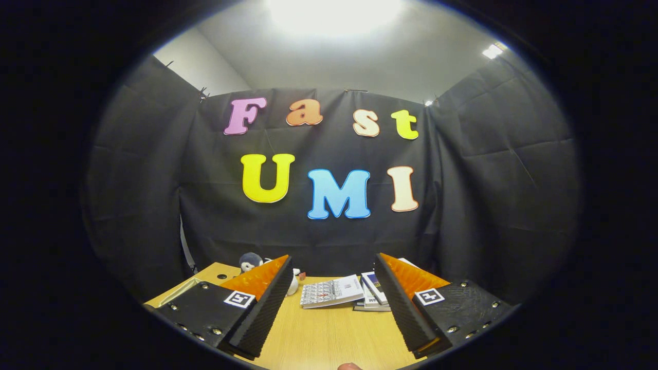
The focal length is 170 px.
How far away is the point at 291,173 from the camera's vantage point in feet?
3.037

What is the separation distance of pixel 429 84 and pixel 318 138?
1.896m

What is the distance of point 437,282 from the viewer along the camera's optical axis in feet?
0.265

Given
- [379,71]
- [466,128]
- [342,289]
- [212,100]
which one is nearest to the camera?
[342,289]

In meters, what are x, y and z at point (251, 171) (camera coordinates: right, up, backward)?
(-0.474, 0.130, -0.889)

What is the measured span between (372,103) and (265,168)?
892 mm

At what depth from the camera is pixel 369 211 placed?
939mm

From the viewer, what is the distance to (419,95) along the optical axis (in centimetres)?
173.4

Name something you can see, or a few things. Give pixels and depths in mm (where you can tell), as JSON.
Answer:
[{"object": "small plush penguin", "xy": [250, 262], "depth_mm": 531}, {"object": "person", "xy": [349, 366]}, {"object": "light wooden table", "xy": [329, 333]}]

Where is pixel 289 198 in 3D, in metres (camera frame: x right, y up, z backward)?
(-0.243, -0.045, -0.909)

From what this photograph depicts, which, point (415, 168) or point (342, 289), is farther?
point (415, 168)

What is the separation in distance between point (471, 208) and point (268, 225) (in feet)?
3.559

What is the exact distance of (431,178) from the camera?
954mm

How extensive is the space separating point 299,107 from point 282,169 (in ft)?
1.625

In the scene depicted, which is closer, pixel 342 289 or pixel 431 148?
pixel 342 289

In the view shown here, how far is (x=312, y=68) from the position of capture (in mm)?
1624

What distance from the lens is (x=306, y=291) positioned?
559 mm

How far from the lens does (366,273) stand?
0.621 meters
